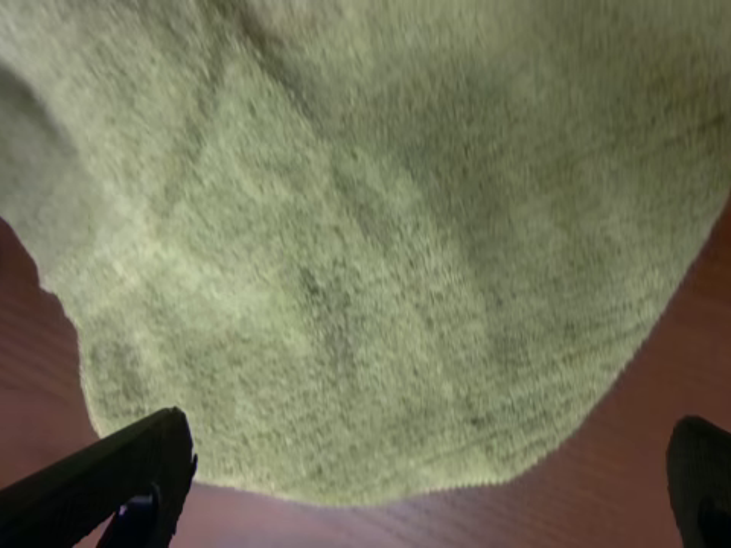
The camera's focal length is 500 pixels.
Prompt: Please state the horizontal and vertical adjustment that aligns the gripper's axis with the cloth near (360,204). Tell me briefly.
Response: It's 21 mm left and 25 mm up.

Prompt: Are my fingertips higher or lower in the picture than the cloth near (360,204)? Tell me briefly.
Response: In the picture, the fingertips appear lower than the cloth near (360,204).

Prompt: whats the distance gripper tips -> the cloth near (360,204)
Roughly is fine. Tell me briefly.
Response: My estimate: 87 mm.

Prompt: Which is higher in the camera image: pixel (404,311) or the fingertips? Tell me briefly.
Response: In the camera image, pixel (404,311) appears higher than the fingertips.

